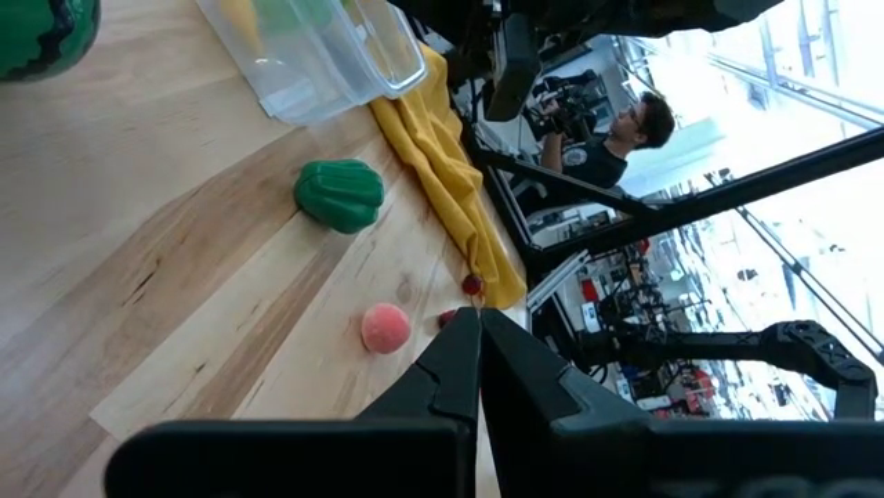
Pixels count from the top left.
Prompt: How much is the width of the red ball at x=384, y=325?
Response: around 3.2 centimetres

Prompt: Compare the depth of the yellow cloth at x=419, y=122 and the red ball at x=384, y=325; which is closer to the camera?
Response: the red ball

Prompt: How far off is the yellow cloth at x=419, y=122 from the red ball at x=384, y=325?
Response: around 28.1 centimetres

